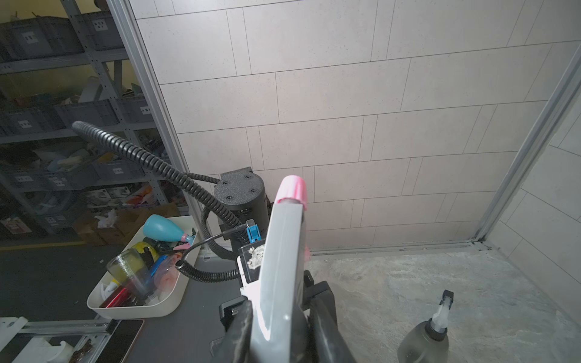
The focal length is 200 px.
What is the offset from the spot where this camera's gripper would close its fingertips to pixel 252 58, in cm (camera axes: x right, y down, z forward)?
(-7.1, -35.5, 40.1)

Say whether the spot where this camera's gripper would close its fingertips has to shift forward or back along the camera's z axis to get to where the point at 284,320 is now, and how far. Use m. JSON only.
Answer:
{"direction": "back", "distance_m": 0.025}

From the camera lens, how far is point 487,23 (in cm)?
45.1

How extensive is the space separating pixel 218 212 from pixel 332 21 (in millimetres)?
494

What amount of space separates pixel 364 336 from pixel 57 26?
224.3 cm

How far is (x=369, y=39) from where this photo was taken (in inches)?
18.62

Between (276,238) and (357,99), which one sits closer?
(276,238)

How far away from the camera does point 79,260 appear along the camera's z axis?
1.92 m

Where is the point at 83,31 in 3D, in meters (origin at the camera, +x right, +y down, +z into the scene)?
(-1.280, -0.983, 1.322)

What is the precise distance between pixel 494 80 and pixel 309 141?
475 mm

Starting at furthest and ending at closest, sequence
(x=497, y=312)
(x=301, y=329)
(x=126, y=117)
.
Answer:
(x=126, y=117) > (x=497, y=312) > (x=301, y=329)

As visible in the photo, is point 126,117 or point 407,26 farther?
point 126,117

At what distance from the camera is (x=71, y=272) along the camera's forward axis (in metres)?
1.81

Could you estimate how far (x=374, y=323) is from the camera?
55.1cm

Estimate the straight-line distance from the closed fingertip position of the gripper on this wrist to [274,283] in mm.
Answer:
26

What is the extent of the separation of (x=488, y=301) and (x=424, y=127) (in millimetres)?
488

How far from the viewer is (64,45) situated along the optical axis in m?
1.33

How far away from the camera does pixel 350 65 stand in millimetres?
501

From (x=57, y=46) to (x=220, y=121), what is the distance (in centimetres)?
165.6

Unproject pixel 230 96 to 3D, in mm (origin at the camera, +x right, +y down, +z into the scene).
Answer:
(-136, -239, 541)

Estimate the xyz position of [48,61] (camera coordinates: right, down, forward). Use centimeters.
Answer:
(-162.2, -86.1, 141.9)

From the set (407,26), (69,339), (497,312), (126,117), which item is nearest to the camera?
(407,26)

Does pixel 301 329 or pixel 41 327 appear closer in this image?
pixel 301 329

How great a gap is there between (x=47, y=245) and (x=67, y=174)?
3.040 ft

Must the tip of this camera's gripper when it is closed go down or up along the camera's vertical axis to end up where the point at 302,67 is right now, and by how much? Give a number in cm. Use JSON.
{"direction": "up", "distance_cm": 34.0}

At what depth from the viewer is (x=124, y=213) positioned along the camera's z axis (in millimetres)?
2016

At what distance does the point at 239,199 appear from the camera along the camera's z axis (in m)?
0.22
